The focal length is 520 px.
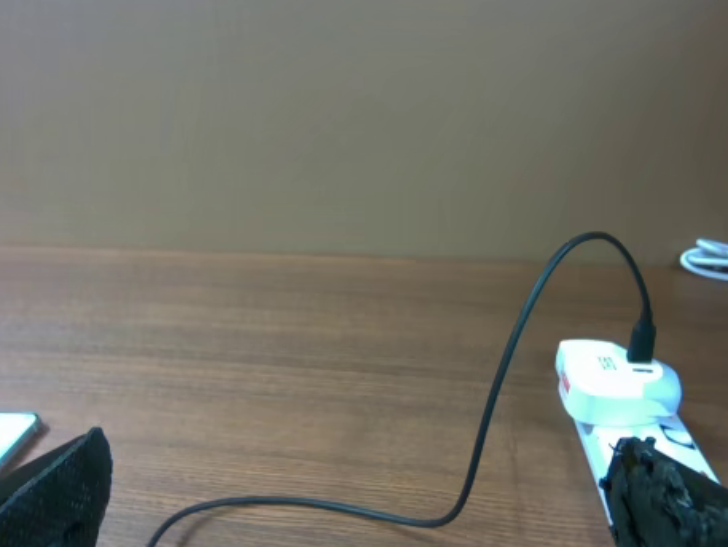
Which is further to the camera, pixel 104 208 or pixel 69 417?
pixel 104 208

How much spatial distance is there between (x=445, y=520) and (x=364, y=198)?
39.7 centimetres

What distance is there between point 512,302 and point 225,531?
0.358 metres

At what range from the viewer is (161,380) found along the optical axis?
420mm

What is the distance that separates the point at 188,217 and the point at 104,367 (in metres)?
0.258

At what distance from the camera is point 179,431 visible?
366 mm

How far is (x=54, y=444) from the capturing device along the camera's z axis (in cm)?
35.5

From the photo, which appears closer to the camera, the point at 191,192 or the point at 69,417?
the point at 69,417

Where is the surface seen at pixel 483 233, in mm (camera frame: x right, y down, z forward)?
(143, -48, 623)

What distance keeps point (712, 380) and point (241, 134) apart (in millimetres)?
521

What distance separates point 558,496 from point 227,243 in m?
0.484

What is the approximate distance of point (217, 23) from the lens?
54.0 cm

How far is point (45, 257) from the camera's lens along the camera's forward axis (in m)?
0.648

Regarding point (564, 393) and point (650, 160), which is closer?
point (564, 393)

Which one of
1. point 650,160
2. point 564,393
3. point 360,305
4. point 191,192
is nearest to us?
point 564,393

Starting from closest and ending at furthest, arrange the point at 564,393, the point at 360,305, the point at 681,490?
the point at 681,490 → the point at 564,393 → the point at 360,305

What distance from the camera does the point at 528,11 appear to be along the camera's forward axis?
512 mm

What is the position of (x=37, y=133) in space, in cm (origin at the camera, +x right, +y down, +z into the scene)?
(-39.2, -16.8, 61.1)

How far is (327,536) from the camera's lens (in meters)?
0.290

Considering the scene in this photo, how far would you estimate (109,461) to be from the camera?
94 mm

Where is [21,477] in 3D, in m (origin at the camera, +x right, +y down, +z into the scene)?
(-0.049, 0.029, 0.073)

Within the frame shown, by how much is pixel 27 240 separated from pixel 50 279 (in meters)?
0.133

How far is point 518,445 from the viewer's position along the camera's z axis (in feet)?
1.160
